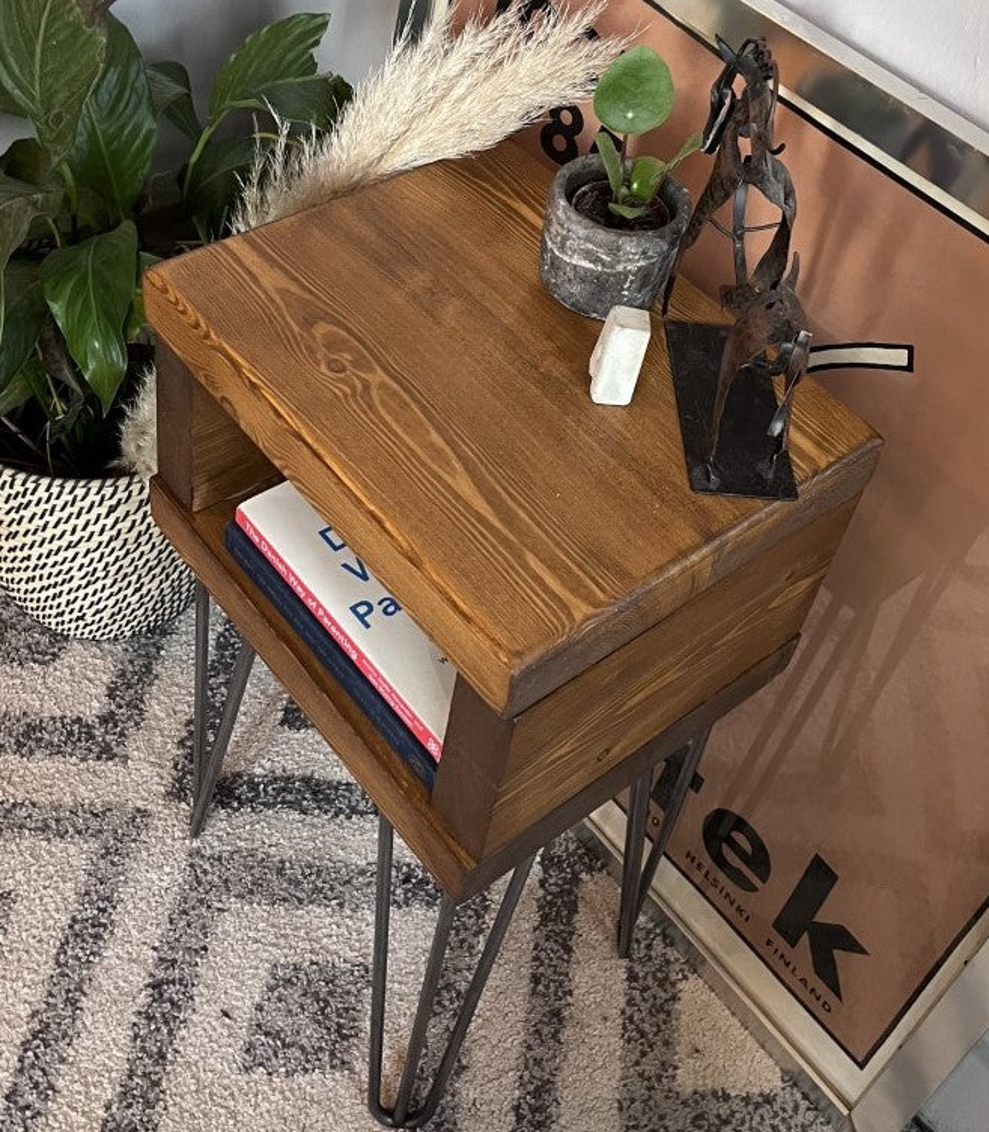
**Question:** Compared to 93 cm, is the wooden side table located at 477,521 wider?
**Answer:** nope

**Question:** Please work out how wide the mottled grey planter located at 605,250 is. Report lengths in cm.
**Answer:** roughly 10.1 cm

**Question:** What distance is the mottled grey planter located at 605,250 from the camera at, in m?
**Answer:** roughly 1.277 m

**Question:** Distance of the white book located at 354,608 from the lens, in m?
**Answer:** roughly 1.347 m

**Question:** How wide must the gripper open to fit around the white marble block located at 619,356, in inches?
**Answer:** roughly 1.2 in

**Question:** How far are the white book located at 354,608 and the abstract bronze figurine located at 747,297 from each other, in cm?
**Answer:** roughly 33.0 cm

